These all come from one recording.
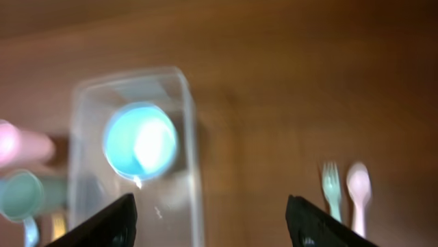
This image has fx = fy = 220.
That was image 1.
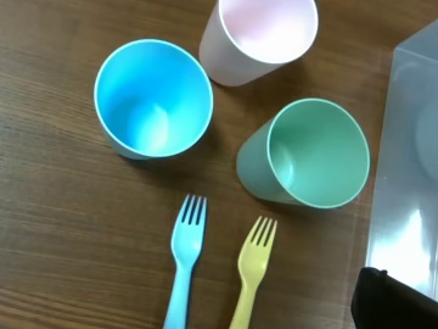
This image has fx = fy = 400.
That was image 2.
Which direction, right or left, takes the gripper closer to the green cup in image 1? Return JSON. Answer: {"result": "left"}
